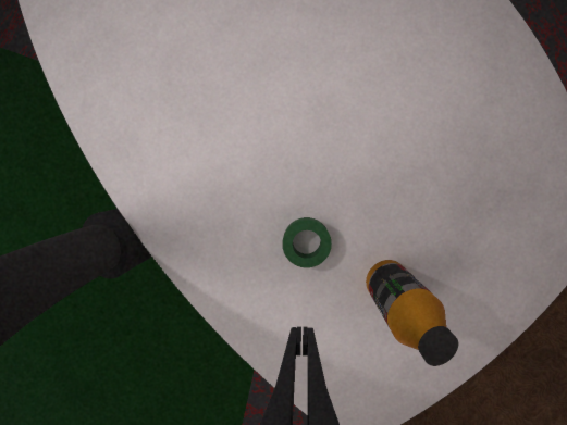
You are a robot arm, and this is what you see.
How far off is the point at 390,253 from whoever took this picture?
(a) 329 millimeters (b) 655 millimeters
a

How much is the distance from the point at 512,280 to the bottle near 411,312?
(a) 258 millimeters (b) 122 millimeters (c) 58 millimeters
a

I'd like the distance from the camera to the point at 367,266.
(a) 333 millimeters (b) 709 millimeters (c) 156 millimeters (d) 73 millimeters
a

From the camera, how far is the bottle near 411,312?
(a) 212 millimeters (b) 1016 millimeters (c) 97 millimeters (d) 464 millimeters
a

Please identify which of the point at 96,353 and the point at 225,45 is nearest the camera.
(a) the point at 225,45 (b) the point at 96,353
a

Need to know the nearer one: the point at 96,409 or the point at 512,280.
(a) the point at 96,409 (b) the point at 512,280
b

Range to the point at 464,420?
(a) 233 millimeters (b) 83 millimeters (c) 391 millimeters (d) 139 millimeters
c

